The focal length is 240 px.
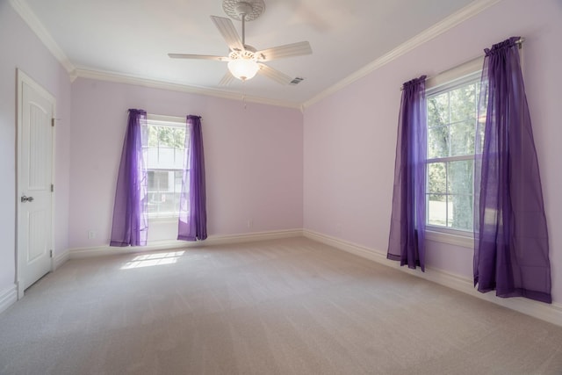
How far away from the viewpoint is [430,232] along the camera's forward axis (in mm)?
2793

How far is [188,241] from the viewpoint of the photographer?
4.20 metres

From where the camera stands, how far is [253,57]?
85.4 inches

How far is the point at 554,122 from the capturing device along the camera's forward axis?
6.28 feet

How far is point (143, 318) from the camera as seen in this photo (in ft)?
6.54

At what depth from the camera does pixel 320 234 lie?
4.68m

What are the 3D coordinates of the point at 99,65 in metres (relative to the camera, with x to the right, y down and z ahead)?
(-2.65, -1.78, 3.47)

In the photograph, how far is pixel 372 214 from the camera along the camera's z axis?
11.6 ft

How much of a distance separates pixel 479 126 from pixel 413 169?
0.76 m

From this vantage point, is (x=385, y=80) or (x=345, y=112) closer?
(x=385, y=80)

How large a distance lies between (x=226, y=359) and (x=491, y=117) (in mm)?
2909

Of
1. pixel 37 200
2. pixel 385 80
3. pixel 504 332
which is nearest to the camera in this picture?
pixel 504 332

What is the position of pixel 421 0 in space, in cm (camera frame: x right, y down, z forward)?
(134, -179, 227)

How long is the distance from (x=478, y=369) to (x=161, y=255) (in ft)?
12.9

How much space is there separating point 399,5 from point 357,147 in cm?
186

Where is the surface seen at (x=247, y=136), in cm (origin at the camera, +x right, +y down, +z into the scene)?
(-68, -102, 475)

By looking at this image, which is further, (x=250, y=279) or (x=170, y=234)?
(x=170, y=234)

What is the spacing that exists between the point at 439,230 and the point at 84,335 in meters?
3.47

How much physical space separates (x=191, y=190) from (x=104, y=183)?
4.26 ft

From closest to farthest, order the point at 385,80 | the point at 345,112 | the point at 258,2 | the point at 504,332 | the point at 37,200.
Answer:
1. the point at 504,332
2. the point at 258,2
3. the point at 37,200
4. the point at 385,80
5. the point at 345,112

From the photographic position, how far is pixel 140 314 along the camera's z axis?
80.7 inches

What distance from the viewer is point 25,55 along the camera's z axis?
8.04 feet
